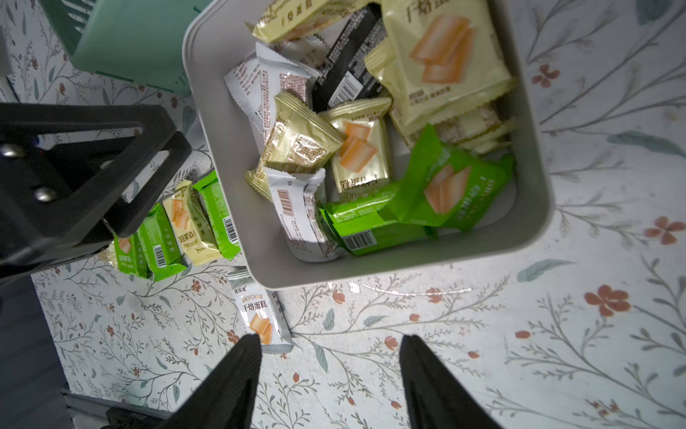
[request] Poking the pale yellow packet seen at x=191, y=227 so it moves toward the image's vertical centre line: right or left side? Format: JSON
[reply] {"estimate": "left"}
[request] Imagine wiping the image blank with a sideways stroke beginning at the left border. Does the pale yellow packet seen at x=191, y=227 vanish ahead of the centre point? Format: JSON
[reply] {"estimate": "yes"}
